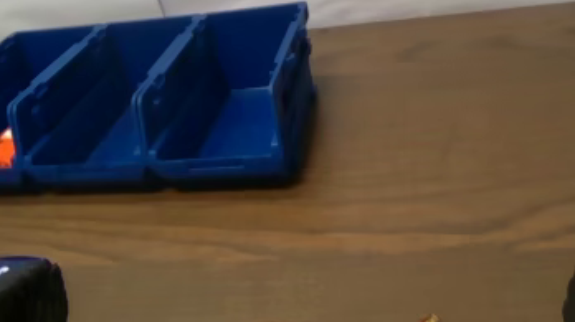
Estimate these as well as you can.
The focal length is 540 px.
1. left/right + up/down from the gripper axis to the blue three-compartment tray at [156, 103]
It's 12.2 centimetres left and 10.9 centimetres down.
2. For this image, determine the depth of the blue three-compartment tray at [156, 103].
Approximately 38.3 centimetres.
